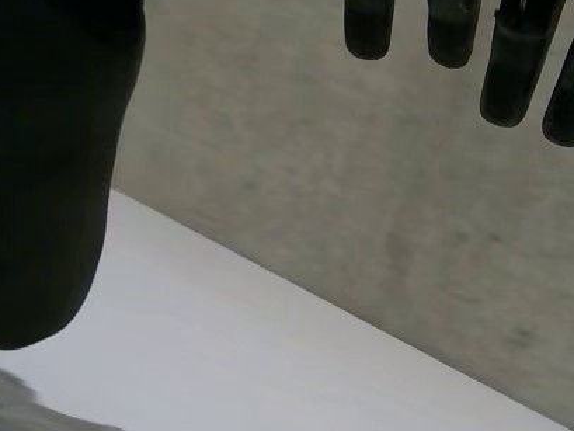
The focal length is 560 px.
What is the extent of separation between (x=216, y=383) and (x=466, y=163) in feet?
1.301

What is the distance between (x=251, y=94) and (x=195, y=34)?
0.457 ft

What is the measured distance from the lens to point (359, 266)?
2.369 feet

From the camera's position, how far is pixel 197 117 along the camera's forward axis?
0.859 m

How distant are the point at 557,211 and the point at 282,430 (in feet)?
1.314

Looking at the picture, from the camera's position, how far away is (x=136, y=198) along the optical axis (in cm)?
92.2

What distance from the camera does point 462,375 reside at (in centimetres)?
63.2

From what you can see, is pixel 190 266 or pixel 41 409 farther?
pixel 190 266

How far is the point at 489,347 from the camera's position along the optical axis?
0.635m

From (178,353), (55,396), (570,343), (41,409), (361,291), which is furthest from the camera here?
(361,291)

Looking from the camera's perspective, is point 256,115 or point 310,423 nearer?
point 310,423

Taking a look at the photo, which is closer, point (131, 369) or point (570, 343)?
point (131, 369)

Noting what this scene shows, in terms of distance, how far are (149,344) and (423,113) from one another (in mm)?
423

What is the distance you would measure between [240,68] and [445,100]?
0.306 m

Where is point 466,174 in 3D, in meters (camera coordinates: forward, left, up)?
(0.653, -0.216, 0.049)

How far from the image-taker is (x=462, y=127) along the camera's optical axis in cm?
65.6

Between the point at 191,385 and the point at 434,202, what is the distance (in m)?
0.383

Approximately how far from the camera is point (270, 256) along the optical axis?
0.793 metres

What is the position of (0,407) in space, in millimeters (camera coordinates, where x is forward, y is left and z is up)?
(275, 138, -94)

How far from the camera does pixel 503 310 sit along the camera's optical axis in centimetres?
62.8

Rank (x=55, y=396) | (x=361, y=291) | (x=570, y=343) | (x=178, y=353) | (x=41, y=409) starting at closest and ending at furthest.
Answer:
(x=41, y=409), (x=55, y=396), (x=178, y=353), (x=570, y=343), (x=361, y=291)

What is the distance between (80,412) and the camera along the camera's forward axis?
36.2cm

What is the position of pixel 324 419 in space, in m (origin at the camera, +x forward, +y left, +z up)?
(0.440, -0.031, -0.166)
